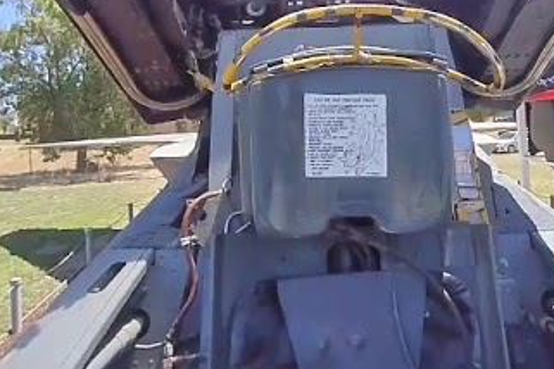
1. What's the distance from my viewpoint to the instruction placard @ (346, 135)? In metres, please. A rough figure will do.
1.5 metres.
